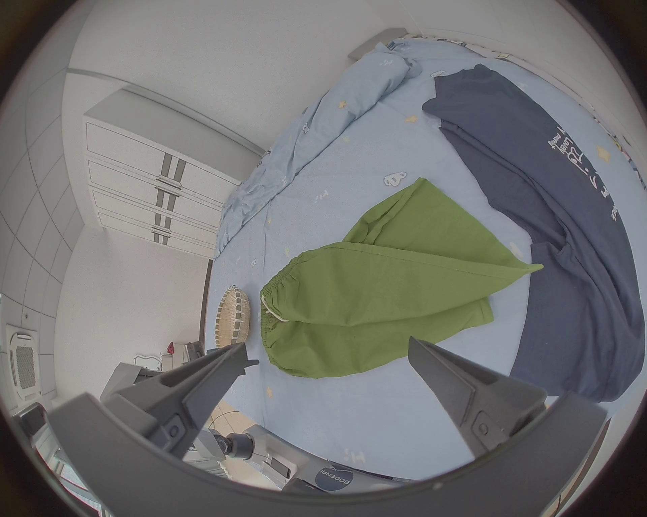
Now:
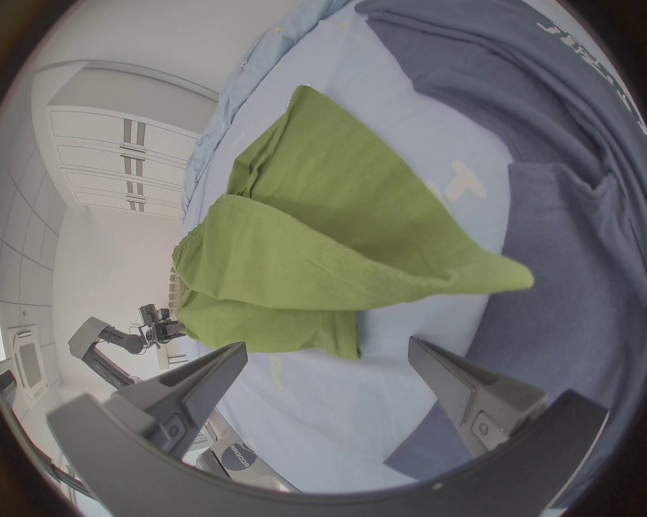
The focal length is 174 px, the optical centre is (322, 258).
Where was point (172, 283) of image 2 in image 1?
[242, 320]
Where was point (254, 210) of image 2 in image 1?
[402, 257]
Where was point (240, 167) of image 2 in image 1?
[362, 223]
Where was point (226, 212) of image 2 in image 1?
[356, 257]
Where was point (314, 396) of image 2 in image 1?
hidden
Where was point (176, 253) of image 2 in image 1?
[273, 290]
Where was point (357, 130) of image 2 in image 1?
[465, 215]
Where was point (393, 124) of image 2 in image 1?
[483, 214]
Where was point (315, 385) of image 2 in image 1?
hidden
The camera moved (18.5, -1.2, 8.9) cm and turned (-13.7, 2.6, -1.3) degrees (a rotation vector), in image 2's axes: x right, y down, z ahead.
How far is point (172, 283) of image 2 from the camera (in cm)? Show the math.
In image 1: (242, 320)
Lens distortion: too large to triangulate
Depth ≈ 43.5 cm
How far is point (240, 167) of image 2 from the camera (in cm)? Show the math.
In image 1: (362, 223)
Lens distortion: too large to triangulate
Depth ≈ 21.8 cm
